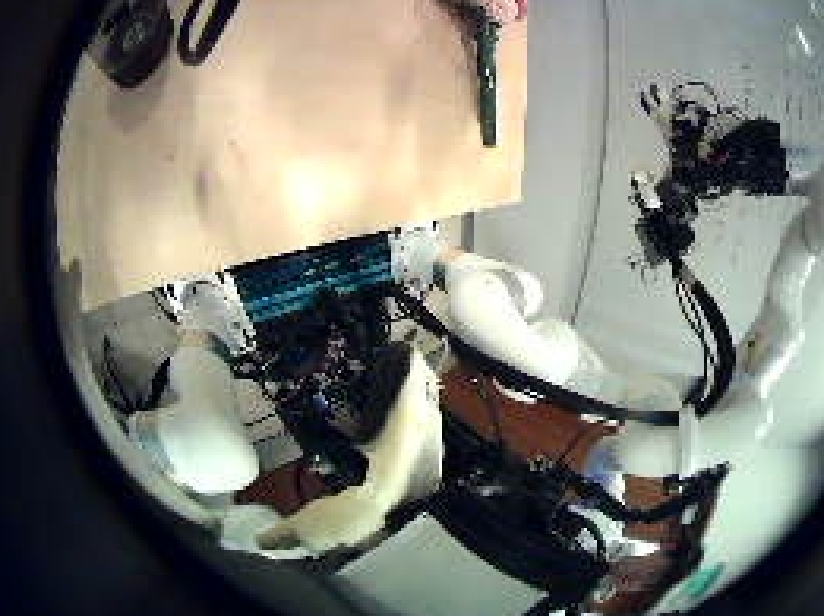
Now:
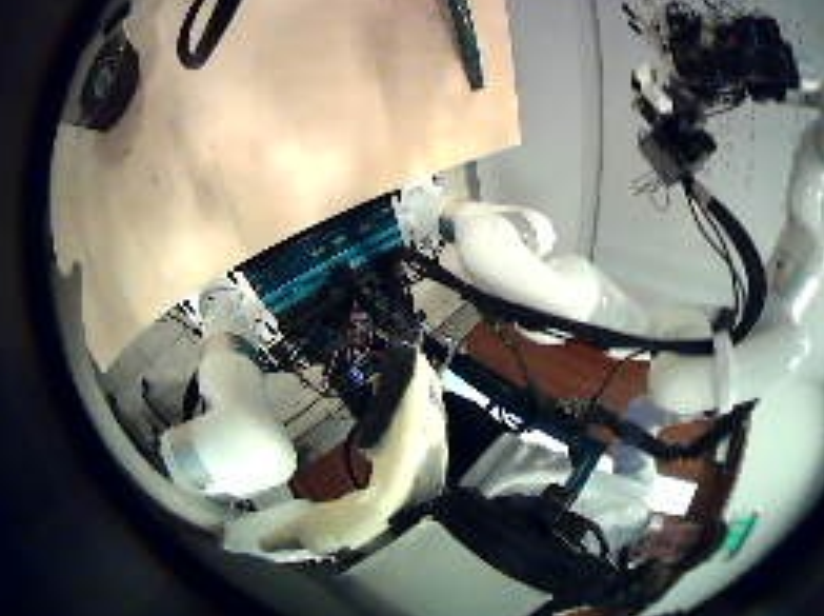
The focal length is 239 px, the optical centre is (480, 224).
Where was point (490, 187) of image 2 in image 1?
[484, 240]
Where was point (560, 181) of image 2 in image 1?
[552, 243]
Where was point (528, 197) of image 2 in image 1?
[519, 254]
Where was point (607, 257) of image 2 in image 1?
[588, 324]
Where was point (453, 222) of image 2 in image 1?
[446, 270]
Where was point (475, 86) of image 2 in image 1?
[487, 144]
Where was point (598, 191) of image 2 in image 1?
[587, 256]
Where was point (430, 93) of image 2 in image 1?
[444, 144]
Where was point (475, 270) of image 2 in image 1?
[460, 320]
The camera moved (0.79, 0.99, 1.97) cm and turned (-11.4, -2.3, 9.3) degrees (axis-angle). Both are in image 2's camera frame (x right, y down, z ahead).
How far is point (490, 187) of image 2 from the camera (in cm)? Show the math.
Match in image 1: (484, 240)
Lens distortion: small
With the camera's turn undone = (484, 240) rotated by (11.4, 2.3, -9.3) degrees = (492, 191)
Disparity in y = 191 - 187 = 4 px, too small to triangulate
Depth ≈ 152.8 cm
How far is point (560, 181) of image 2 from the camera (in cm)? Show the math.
Match in image 1: (552, 243)
Lens distortion: small
With the camera's turn undone = (552, 243) rotated by (11.4, 2.3, -9.3) degrees = (562, 182)
Disparity in x = 562 - 560 = 2 px, too small to triangulate
Depth ≈ 119.9 cm
